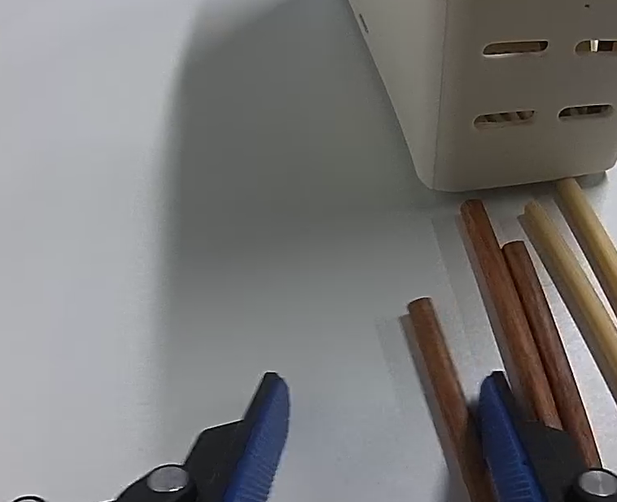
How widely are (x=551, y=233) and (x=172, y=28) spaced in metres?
0.224

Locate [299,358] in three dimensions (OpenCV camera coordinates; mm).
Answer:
(-3, 28, 131)

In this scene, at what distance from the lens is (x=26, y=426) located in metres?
0.128

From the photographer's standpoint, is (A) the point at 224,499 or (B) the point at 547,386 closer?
(A) the point at 224,499

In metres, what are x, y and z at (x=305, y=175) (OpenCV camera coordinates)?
(-0.001, -0.026, 0.171)

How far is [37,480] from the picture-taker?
0.118 meters

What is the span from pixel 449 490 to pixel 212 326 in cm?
7.8

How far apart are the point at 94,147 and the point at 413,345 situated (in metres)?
0.154

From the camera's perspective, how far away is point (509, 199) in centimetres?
15.4

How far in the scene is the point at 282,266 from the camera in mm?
149

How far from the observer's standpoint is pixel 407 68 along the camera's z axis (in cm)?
14.7

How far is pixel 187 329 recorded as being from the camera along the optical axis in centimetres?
14.1

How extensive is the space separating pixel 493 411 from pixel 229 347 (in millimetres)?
72

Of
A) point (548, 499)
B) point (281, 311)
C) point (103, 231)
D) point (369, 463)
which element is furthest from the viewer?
point (103, 231)

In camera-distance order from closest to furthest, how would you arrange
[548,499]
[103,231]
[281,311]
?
[548,499] → [281,311] → [103,231]

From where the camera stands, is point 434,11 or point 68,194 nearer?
point 434,11

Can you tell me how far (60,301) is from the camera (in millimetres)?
153

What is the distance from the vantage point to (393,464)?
0.111 m

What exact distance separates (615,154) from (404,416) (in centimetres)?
11.4

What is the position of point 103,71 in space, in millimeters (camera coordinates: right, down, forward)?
(-110, -93, 237)

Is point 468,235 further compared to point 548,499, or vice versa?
point 468,235

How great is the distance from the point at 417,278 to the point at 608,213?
71 mm

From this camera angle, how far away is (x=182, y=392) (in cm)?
12.9
